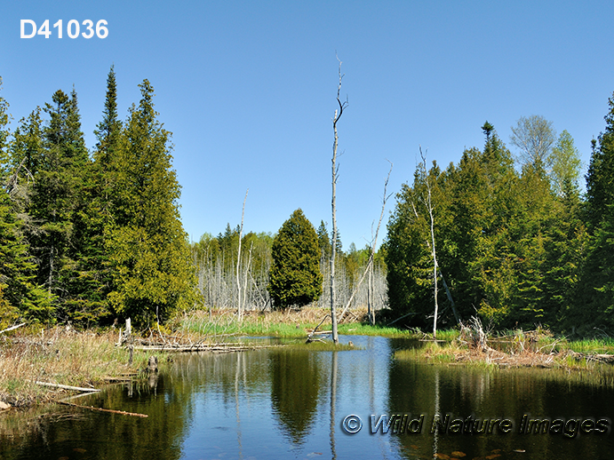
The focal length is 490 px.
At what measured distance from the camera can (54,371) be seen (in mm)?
15091

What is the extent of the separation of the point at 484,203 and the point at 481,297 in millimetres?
7727

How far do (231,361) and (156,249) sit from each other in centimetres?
831

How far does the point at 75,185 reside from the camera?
29.6m

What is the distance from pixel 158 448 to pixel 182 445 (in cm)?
46

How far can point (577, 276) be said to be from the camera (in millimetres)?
32528

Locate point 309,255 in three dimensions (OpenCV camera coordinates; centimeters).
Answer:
(29, 286, 5539)

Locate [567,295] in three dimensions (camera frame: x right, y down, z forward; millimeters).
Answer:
(17444, 4384, 33019)

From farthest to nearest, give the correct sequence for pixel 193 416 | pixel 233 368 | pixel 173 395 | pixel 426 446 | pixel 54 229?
pixel 54 229 → pixel 233 368 → pixel 173 395 → pixel 193 416 → pixel 426 446

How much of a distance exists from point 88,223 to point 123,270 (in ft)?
15.8

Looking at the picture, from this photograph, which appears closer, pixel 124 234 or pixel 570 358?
pixel 570 358

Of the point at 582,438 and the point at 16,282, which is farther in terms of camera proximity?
the point at 16,282

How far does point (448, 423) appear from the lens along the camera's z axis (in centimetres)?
1149

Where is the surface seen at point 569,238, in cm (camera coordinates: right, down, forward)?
(1883, 61, 3542)

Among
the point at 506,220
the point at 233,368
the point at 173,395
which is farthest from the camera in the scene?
the point at 506,220

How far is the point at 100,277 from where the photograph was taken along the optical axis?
2946cm

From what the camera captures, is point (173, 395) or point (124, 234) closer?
point (173, 395)

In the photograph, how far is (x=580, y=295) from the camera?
32.3 m

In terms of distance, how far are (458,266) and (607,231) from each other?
13305 millimetres

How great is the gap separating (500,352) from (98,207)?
23.9 m

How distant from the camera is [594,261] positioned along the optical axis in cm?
3166

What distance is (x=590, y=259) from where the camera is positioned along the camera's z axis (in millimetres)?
31818

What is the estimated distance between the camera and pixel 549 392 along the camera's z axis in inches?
608
